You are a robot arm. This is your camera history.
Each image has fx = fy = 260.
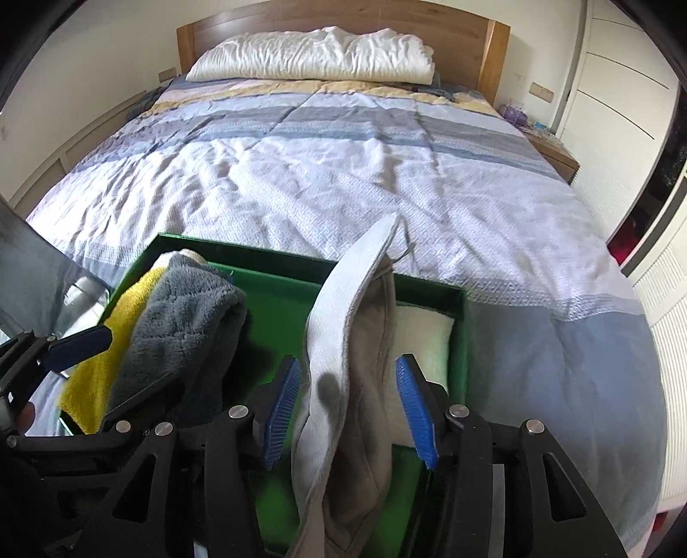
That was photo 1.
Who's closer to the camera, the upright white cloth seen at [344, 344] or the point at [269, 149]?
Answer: Weighing the upright white cloth seen at [344, 344] against the point at [269, 149] for camera distance, the nearer is the upright white cloth seen at [344, 344].
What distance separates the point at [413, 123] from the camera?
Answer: The point at [413, 123] is at a depth of 491 mm.
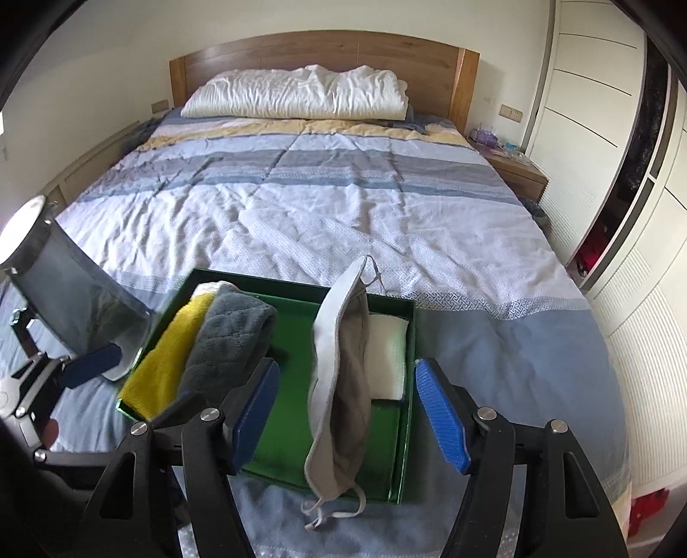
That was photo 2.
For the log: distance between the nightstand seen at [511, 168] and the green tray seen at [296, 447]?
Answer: The green tray seen at [296, 447] lies at a distance from the nightstand seen at [511, 168] of about 1515 mm.
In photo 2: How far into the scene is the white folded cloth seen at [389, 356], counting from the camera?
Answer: By my estimate, the white folded cloth seen at [389, 356] is 268 mm from the camera.
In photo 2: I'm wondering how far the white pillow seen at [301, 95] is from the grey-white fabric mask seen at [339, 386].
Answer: A straight line from the grey-white fabric mask seen at [339, 386] to the white pillow seen at [301, 95] would be 1106 mm long.
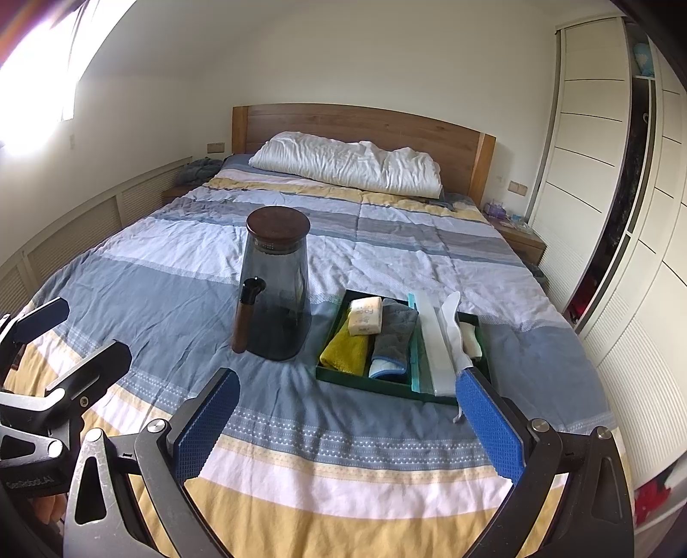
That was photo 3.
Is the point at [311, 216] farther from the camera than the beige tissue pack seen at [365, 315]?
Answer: Yep.
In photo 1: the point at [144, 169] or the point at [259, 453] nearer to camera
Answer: Between the point at [144, 169] and the point at [259, 453], the lens is nearest to the point at [259, 453].
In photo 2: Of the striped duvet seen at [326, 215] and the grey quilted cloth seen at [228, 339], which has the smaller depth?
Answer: From the camera's viewpoint, the closer of the striped duvet seen at [326, 215] and the grey quilted cloth seen at [228, 339] is the grey quilted cloth.
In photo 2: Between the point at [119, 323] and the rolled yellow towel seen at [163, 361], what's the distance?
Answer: The actual distance between the point at [119, 323] and the rolled yellow towel seen at [163, 361] is close to 117 mm.
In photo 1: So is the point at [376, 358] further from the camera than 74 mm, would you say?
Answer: Yep.
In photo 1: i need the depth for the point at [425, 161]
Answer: In camera coordinates, the point at [425, 161] has a depth of 371 mm.
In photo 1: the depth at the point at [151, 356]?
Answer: Along the camera's viewing axis, the point at [151, 356] is 124 mm out.
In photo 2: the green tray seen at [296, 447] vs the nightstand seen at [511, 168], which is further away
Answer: Out of the green tray seen at [296, 447] and the nightstand seen at [511, 168], the one further from the camera is the nightstand.
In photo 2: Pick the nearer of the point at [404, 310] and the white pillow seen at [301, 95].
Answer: Of the two, the point at [404, 310] and the white pillow seen at [301, 95], the one nearest the camera is the point at [404, 310].
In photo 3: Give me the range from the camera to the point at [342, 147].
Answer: The range from the camera to the point at [342, 147] is 1318 mm.
